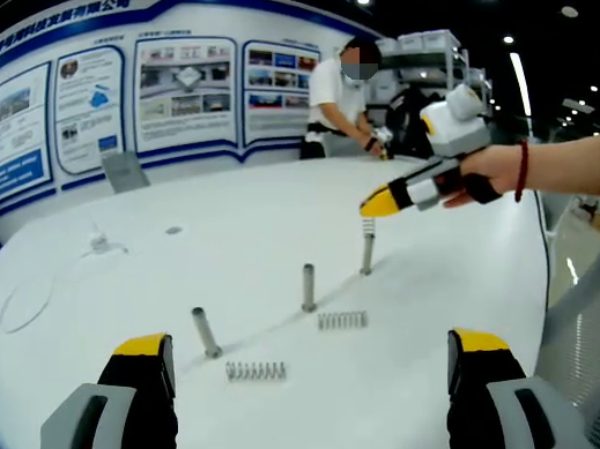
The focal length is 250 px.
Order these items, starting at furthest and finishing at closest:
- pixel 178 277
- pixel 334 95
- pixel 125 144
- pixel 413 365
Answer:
pixel 125 144 → pixel 334 95 → pixel 178 277 → pixel 413 365

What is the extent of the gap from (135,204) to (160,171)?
57.61 inches

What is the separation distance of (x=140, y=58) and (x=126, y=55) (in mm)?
140

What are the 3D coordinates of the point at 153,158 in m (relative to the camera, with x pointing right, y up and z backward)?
(-1.280, 0.565, -1.801)

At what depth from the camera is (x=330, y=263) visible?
1.175 ft

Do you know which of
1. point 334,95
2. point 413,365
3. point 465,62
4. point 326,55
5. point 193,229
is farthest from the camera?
point 326,55

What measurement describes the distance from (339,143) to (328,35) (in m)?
1.999

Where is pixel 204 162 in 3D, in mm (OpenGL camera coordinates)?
(-895, 577, -2106)

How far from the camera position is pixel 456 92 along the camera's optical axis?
0.632ft

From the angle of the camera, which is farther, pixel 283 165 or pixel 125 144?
pixel 125 144

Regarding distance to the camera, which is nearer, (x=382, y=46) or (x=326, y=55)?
(x=382, y=46)

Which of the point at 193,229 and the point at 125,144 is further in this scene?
the point at 125,144

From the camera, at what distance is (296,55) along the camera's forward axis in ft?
7.340

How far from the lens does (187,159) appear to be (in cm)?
200.1

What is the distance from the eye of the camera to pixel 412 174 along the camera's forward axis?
0.933 feet

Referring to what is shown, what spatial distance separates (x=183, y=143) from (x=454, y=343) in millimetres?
2284

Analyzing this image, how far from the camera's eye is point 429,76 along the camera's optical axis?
2187 millimetres

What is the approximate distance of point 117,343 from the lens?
194 millimetres

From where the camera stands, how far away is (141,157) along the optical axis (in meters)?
1.731

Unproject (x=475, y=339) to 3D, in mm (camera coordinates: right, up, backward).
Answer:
(75, -50, -76)

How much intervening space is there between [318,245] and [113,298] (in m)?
0.341

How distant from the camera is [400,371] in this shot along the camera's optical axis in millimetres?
181

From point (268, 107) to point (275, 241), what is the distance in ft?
7.384
